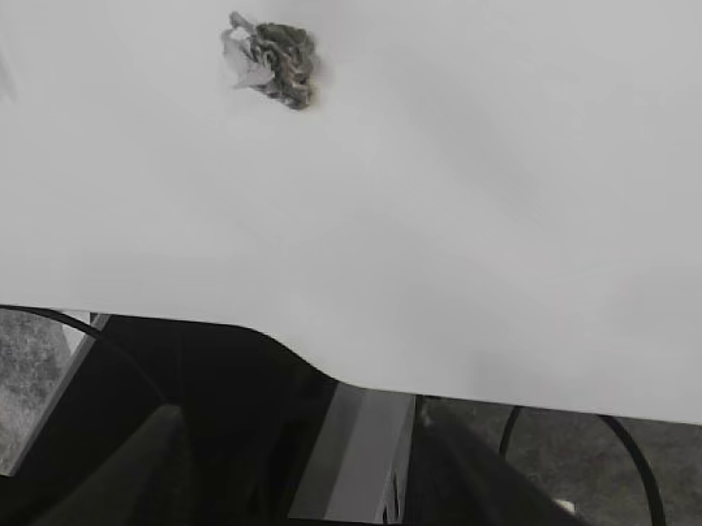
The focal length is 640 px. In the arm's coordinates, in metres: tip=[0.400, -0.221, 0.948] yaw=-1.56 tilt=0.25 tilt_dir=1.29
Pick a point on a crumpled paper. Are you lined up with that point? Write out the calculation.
Crumpled paper: at (270, 56)
Going straight down, the gripper lands at: (381, 220)
Gap right in the image ~ -0.042 m
Gap up in the image ~ 0.064 m
Image right, in the arm's axes = (cos(yaw), sin(yaw)) = (cos(-1.56), sin(-1.56)) = (0.011, -1.000)
Image up, in the arm's axes = (-sin(yaw), cos(yaw)) = (1.000, 0.011)
Move = gap right * image right + gap up * image up = -0.042 * (0.011, -1.000) + 0.064 * (1.000, 0.011) = (0.064, 0.043) m
New position = tip + move = (0.400, -0.221) + (0.064, 0.043) = (0.464, -0.178) m
Distance to move = sqrt(0.064**2 + 0.043**2) = 0.077 m
Lined up (within 0.02 m)? 0.077 >= 0.02, so no
